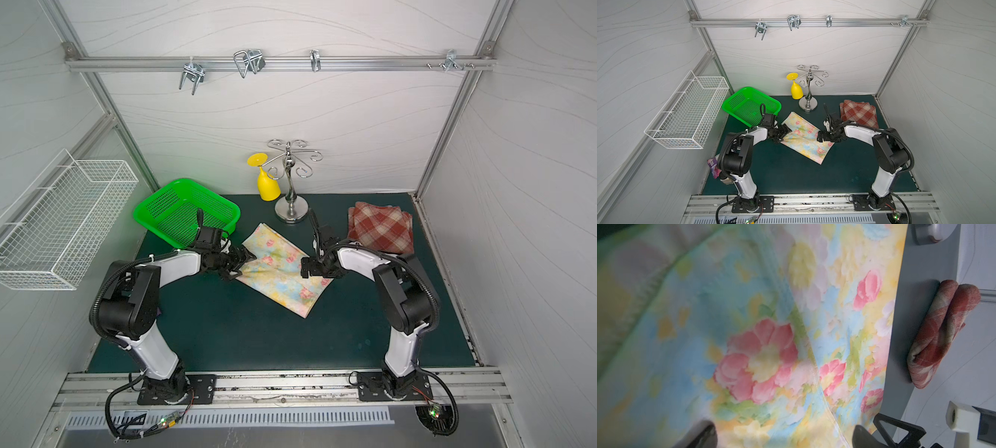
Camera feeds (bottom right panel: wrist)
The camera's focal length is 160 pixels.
| L/R of the plaid skirt at (941, 334) w.r.t. gripper | right |
| depth at the plaid skirt at (941, 334) | 34.7 cm |
